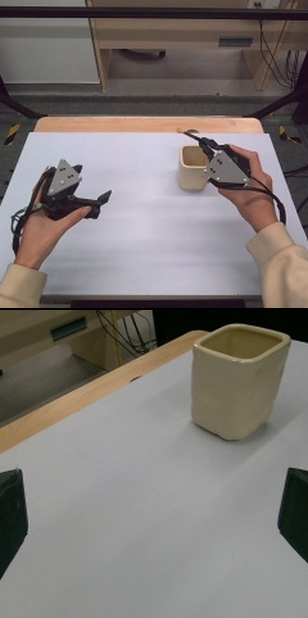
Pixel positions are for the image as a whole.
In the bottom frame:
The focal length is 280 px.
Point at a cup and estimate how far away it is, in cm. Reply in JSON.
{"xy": [238, 378], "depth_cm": 27.7}
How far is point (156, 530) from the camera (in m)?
0.271
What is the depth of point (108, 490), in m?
0.315
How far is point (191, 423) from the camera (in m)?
0.376
